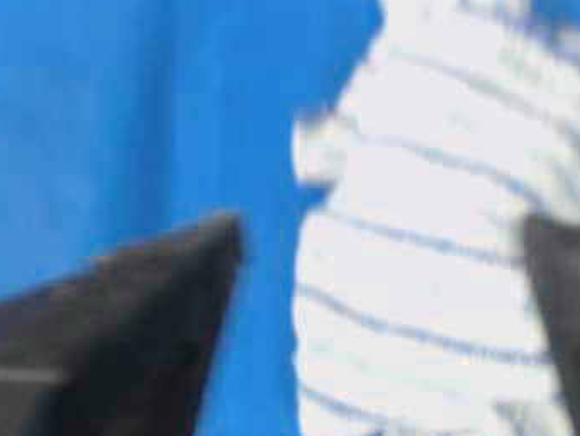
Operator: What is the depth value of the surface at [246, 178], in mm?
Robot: 397 millimeters
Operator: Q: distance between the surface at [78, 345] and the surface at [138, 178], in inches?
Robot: 12 inches
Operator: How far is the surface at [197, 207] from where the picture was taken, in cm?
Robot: 39 centimeters
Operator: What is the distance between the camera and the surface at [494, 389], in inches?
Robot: 14 inches
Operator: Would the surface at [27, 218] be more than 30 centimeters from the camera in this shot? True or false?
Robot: True
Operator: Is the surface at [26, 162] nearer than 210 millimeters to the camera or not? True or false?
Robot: False
